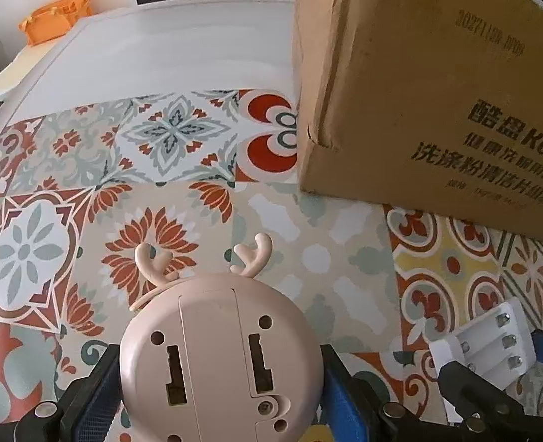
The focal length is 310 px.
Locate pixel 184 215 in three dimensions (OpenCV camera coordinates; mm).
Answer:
(-49, -4, 172)

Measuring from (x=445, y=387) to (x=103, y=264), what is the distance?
19.0 cm

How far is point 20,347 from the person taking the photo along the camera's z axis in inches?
4.74

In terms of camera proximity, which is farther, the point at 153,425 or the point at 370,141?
the point at 370,141

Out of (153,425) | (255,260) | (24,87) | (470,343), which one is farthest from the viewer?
(24,87)

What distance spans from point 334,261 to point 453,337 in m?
0.078

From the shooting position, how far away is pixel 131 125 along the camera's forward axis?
0.213m

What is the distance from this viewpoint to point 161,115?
21.9cm

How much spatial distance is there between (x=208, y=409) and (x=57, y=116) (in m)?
0.277

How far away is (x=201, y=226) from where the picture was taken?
169 mm

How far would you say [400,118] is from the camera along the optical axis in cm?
12.2

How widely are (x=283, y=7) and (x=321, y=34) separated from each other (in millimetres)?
344

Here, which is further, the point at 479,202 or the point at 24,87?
the point at 24,87

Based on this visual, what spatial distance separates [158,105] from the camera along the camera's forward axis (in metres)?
0.226

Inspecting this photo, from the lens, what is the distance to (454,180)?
151 millimetres

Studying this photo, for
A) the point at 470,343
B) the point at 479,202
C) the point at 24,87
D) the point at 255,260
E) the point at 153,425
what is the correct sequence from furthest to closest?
the point at 24,87 > the point at 479,202 > the point at 470,343 > the point at 255,260 > the point at 153,425

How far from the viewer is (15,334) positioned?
0.124 m

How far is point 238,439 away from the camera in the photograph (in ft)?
0.247

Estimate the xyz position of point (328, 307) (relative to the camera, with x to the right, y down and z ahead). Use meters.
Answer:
(0.030, 0.043, 0.150)

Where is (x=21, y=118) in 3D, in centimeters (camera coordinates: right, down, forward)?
(-24.6, -11.9, 22.7)

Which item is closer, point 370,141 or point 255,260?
point 255,260

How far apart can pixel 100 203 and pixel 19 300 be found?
81mm

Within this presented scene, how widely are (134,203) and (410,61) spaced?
0.164 meters
